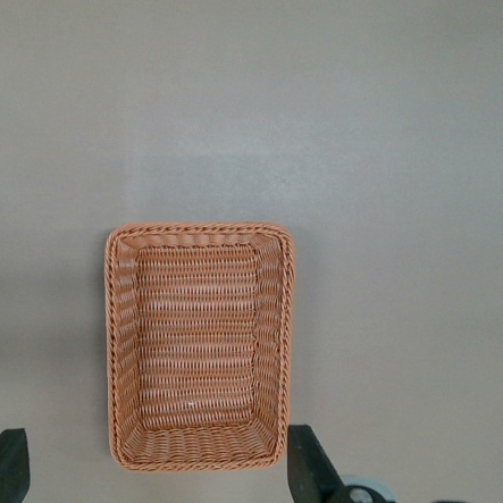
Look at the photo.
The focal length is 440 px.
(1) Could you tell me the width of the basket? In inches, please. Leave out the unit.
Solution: 9.4
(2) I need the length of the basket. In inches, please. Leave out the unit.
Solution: 13.2
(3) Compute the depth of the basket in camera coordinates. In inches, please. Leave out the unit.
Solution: 24.7
